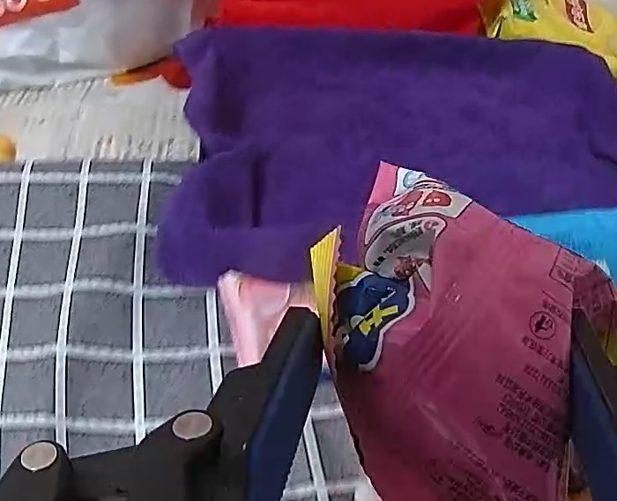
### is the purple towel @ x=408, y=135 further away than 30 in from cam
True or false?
False

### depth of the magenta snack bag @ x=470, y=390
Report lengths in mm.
92 mm

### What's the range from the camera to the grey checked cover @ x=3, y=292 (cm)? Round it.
29 cm

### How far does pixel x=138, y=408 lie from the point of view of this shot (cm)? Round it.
26 cm

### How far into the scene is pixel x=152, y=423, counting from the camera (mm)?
257 mm

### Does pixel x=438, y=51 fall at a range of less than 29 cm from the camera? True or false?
False

